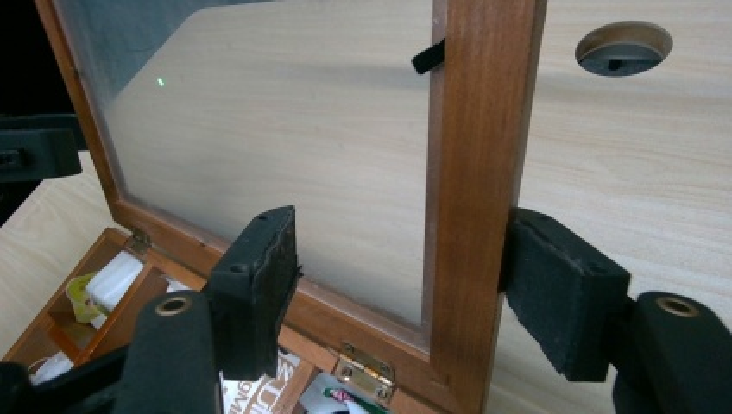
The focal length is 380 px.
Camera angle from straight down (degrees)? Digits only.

38

